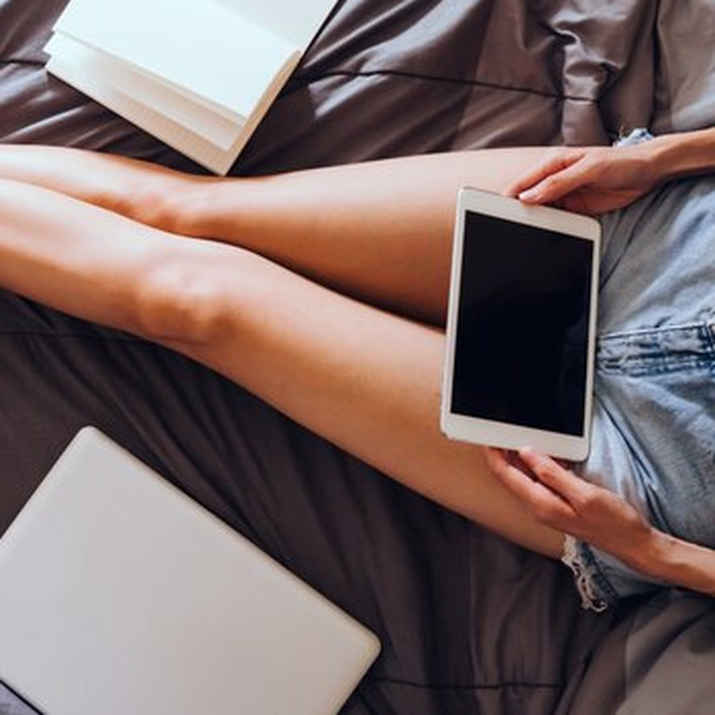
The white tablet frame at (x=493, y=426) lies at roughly 124 centimeters from the camera.
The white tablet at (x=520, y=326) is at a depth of 125 centimeters.
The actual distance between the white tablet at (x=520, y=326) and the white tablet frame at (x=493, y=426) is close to 8 centimeters.
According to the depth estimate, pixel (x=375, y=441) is 129 centimeters from the camera.
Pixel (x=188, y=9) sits 143 centimeters from the camera.
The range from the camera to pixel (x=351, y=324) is 129 centimeters.
